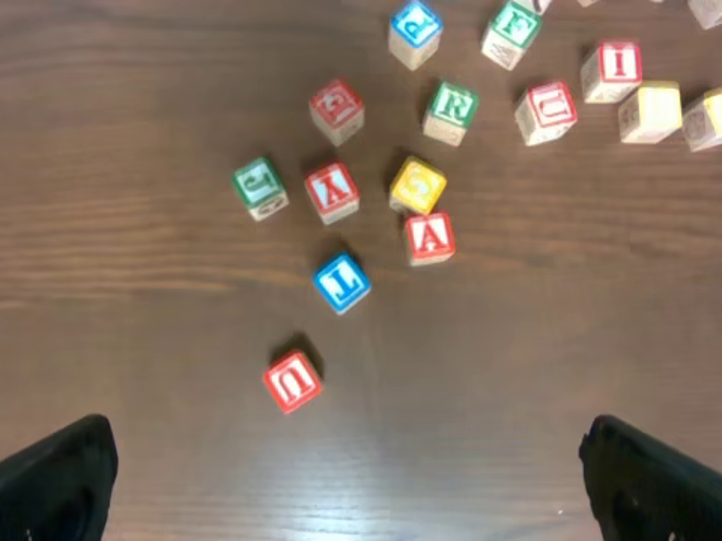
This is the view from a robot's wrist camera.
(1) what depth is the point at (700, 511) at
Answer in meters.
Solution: Approximately 0.067 m
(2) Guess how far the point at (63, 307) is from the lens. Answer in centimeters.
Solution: Approximately 36.2 cm
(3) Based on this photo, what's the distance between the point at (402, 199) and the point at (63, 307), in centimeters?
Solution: Approximately 26.7 cm
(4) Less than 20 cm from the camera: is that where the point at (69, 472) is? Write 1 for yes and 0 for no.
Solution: 1
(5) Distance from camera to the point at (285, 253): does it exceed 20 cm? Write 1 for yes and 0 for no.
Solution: 1
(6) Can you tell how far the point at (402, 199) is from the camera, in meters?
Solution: Approximately 0.348 m
